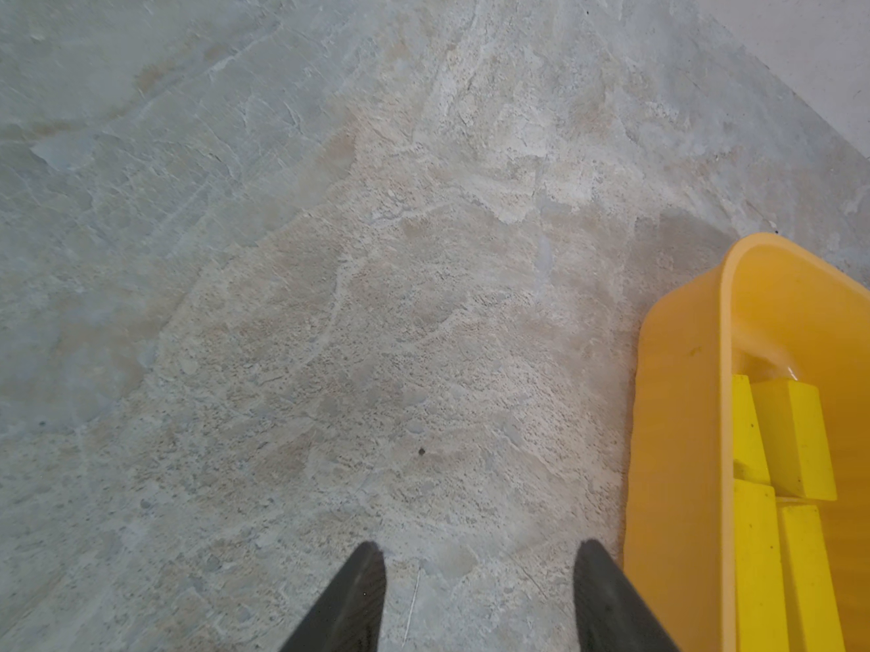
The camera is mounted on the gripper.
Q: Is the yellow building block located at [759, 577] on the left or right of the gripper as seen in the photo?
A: right
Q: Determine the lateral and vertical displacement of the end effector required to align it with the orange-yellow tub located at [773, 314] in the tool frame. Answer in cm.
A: right 17 cm, down 3 cm
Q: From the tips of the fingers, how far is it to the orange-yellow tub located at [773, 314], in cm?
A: ~24 cm
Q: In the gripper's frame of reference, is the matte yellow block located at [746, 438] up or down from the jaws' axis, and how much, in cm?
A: down 8 cm
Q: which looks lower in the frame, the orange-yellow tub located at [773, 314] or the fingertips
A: the fingertips
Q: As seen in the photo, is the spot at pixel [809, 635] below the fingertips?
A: yes
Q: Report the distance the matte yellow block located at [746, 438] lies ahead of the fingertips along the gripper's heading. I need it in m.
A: ~0.11 m
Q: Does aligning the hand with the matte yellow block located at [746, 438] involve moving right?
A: yes
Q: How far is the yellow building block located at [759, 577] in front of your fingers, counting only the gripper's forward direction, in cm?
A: ~7 cm
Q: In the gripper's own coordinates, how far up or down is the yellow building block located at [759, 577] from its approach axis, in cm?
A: down 11 cm
